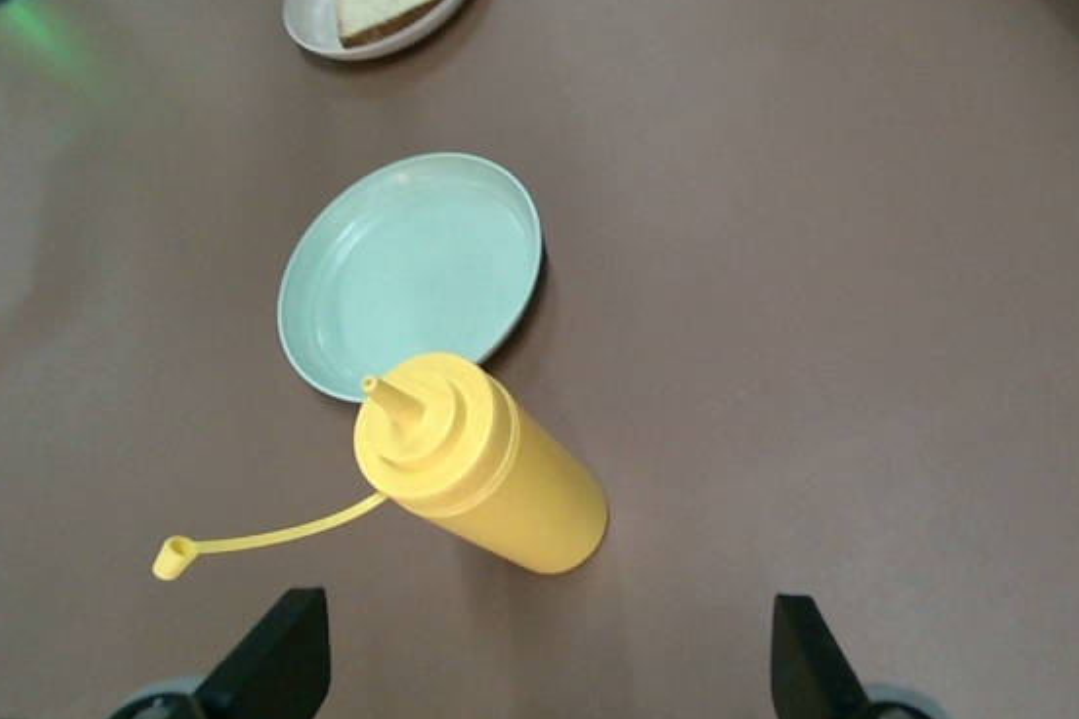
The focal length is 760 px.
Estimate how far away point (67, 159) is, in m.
0.73
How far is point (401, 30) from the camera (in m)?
0.67
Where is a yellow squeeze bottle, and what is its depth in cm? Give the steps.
Location: (448, 444)
Opposite edges: (441, 526), (517, 407)
Size in the image = sqrt((517 - 441)^2 + (526 - 407)^2) = 141 px
Actual size: about 5.8 cm
Depth = focal length * actual size / size in the image = 760 * 5.8 / 141 = 31.3 cm
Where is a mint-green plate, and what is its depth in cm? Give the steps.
Location: (417, 262)
Opposite edges: (279, 315), (539, 228)
Size in the image = sqrt((539 - 279)^2 + (315 - 228)^2) = 274 px
Actual size: about 19.5 cm
Depth = focal length * actual size / size in the image = 760 * 19.5 / 274 = 54.1 cm
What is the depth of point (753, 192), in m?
0.51
